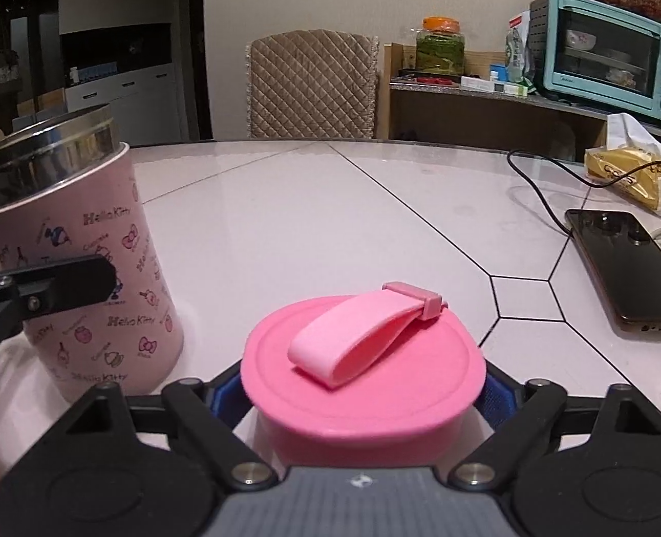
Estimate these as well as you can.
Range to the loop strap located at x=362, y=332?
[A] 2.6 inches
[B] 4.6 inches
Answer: [B]
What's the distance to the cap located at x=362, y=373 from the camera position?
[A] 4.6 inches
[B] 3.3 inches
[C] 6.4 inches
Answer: [A]
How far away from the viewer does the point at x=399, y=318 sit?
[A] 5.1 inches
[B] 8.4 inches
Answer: [A]
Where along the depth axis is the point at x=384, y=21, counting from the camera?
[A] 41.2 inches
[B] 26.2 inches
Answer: [A]
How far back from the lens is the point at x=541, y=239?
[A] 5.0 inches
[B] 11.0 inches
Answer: [B]
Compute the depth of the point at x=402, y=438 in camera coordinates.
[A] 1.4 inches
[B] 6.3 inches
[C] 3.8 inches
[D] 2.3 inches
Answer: [C]
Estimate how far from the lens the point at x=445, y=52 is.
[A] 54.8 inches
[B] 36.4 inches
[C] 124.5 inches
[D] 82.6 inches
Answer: [B]
